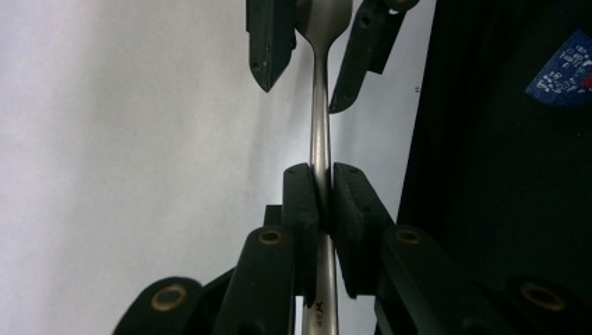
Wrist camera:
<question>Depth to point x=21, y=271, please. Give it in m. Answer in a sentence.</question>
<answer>Point x=21, y=271 is at a depth of 0.159 m.</answer>
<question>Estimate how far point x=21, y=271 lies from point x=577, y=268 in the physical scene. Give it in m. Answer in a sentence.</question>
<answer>The estimated distance from point x=21, y=271 to point x=577, y=268 is 0.298 m.</answer>
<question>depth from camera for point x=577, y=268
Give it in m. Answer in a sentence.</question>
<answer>Measured from the camera, point x=577, y=268 is 0.163 m away.</answer>
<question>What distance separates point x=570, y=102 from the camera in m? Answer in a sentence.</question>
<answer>Seen from the camera, point x=570, y=102 lies at a depth of 0.169 m.</answer>
